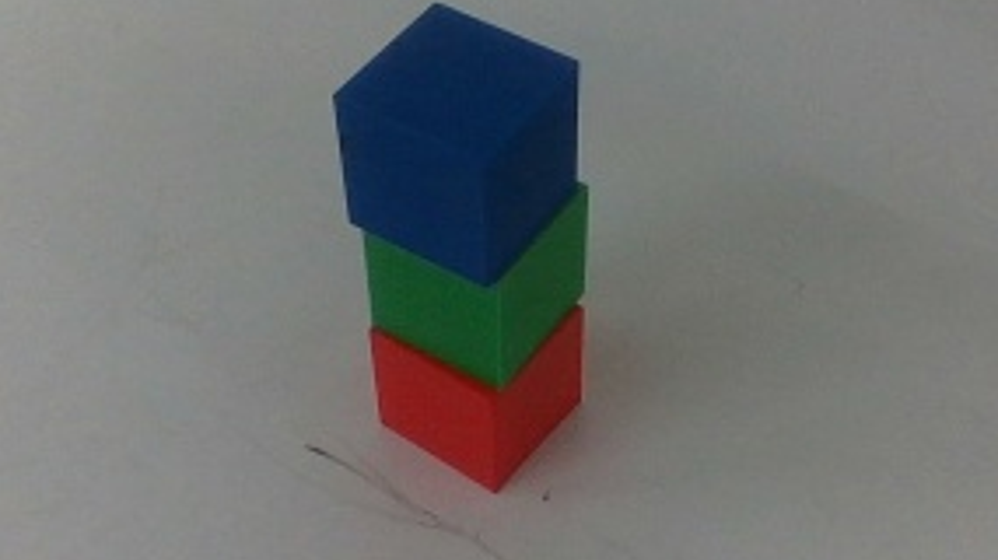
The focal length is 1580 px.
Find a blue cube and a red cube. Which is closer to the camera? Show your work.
Blue cube: at (456, 110), depth ≈ 43.0 cm
Red cube: at (477, 425), depth ≈ 51.0 cm
Depths: 43.0 < 51.0
Answer: blue cube
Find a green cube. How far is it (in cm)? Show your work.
Position in the image: (470, 323)
Opposite edges: (377, 324), (582, 277)
Size in pixels = √((582 − 377)² + (324 − 277)²) = 210 px
Actual size ≈ 6.6 cm
Distance = focal length × actual size ÷ size in pixels = 1580 × 6.6 ÷ 210 = 49.7 cm
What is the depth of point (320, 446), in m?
0.541
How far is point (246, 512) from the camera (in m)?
0.522
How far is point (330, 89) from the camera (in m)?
0.668
